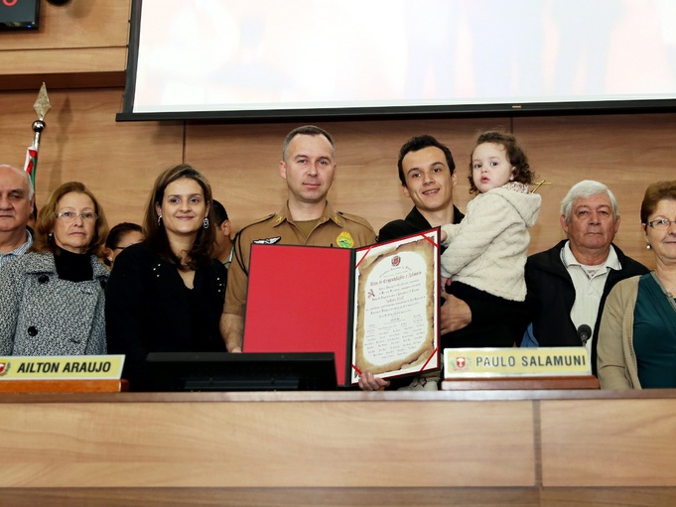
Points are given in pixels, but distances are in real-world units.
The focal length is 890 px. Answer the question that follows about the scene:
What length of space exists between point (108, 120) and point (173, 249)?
1803mm

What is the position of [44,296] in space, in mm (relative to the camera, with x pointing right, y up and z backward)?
(-953, -138, -2893)

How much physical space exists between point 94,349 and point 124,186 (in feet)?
5.28

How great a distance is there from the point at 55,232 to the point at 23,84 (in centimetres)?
176

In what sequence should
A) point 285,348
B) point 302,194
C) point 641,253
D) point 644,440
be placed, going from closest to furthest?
point 644,440 < point 285,348 < point 302,194 < point 641,253

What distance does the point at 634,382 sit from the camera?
8.38ft

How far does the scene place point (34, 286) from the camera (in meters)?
2.91

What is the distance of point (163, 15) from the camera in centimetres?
422

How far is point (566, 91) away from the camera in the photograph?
3952mm

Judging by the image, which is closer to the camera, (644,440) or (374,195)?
(644,440)

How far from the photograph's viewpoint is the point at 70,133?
448 cm

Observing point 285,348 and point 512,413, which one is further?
point 285,348

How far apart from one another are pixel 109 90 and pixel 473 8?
185cm

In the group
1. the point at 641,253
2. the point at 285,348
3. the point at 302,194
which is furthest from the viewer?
the point at 641,253

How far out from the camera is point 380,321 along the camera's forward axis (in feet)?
7.72

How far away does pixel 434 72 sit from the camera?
4039mm

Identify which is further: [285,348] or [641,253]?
[641,253]

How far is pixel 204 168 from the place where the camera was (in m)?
4.30

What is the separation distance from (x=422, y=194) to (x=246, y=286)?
0.65 metres

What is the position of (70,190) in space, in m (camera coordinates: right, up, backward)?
(-0.93, 0.22, -3.12)

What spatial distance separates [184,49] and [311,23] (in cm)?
61

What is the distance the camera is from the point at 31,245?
3.16m

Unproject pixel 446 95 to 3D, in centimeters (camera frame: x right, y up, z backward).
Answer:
(48, 71, -401)
